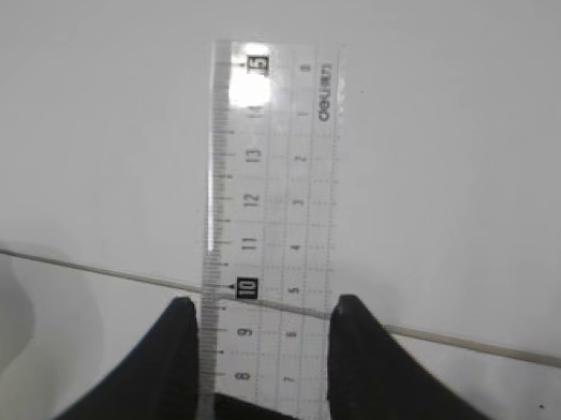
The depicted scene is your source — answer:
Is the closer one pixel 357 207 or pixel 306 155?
pixel 306 155

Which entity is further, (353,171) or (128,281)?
(353,171)

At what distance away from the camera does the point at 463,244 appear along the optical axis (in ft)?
0.942

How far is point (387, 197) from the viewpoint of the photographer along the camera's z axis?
32.0 cm

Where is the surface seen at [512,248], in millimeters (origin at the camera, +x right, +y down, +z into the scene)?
(121, 20, 280)

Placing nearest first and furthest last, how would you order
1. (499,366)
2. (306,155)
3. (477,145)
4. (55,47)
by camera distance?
(306,155), (499,366), (477,145), (55,47)

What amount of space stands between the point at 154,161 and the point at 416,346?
0.747 feet

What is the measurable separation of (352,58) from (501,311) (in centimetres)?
25.1

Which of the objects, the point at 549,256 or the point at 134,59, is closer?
the point at 549,256

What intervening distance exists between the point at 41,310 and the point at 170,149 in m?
0.146

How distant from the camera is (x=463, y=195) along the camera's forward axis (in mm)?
311

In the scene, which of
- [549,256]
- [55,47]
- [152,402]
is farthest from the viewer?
[55,47]

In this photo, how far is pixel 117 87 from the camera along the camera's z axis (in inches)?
18.33

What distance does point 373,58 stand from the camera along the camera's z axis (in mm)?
427

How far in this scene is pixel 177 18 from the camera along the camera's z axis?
539 millimetres

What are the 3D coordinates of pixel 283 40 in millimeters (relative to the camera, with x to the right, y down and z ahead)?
(3, -153, 472)

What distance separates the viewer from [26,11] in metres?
0.623

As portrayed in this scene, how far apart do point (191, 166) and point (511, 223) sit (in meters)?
0.209

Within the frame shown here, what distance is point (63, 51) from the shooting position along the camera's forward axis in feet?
1.749

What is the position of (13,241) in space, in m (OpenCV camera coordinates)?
(-0.178, 0.021, 0.350)

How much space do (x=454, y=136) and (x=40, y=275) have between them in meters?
0.278

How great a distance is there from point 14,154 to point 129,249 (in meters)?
0.167

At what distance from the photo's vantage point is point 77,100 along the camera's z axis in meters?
0.463
